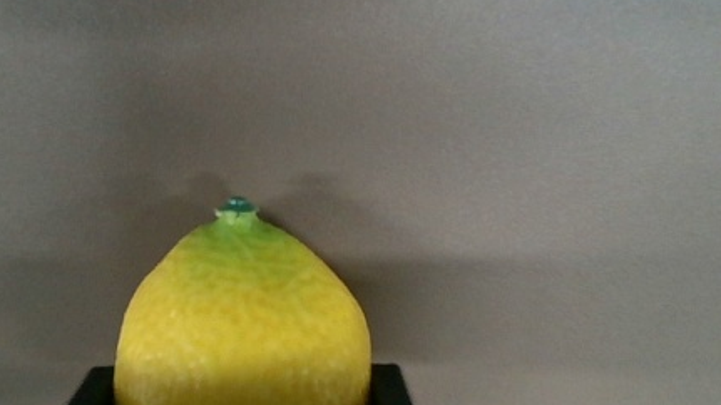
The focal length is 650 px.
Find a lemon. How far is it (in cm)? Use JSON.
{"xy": [241, 370], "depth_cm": 12.6}
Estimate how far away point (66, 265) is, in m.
0.17
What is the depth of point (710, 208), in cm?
15.4
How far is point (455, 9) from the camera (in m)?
0.14
